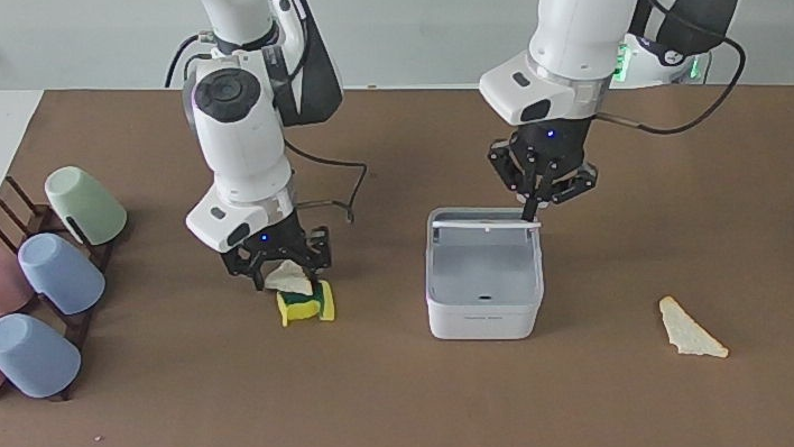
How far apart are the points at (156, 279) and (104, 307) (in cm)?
7.6
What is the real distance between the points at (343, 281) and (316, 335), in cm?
9.2
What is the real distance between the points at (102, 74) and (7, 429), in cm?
140.4
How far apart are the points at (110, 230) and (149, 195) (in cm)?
9.8
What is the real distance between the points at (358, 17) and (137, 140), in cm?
87.1
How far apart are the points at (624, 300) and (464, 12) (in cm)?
113.1
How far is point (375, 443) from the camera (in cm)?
87.0
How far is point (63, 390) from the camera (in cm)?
88.6
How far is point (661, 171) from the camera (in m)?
1.140
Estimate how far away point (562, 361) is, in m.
0.942
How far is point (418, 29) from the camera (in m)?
1.931
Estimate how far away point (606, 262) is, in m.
1.037
